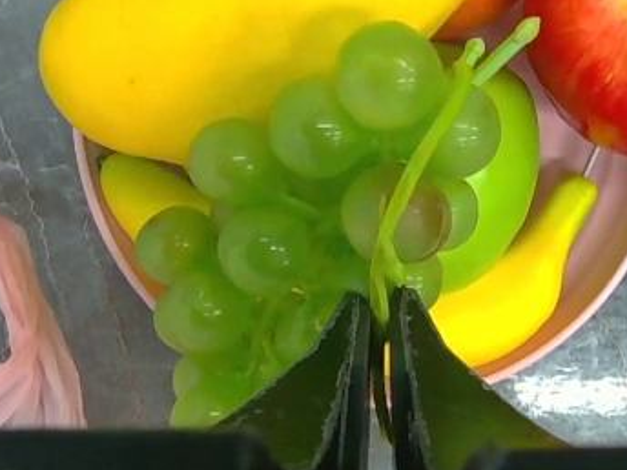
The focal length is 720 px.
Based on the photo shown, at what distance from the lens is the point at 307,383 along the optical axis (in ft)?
0.314

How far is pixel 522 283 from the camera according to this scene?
0.223 meters

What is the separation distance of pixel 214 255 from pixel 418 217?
52mm

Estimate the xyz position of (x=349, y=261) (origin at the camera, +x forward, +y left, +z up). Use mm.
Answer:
(147, -8, -5)

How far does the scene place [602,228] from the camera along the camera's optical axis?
0.236m

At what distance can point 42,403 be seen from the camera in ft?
0.790

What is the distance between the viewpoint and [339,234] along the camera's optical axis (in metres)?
0.148

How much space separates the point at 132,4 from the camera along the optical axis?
15.5 cm

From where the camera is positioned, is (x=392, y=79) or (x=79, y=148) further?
(x=79, y=148)

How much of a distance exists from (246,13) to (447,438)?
4.10 inches

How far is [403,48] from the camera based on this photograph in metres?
0.133

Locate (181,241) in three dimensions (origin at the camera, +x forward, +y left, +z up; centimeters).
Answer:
(16.5, 2.9, -0.1)

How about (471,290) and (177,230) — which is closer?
(177,230)

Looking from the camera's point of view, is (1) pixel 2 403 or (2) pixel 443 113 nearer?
(2) pixel 443 113

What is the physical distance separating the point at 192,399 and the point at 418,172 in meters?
0.073

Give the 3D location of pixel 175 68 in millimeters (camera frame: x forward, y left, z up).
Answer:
(158, 30, 36)

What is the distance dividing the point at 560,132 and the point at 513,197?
0.208 feet

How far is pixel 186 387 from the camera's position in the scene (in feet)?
0.548

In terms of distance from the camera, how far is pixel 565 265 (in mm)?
239

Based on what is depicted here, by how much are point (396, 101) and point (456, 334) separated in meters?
0.110

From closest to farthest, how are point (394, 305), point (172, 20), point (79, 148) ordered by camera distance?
point (394, 305) < point (172, 20) < point (79, 148)

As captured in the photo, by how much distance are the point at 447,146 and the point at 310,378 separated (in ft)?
0.198

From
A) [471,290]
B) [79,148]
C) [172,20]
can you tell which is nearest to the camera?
[172,20]
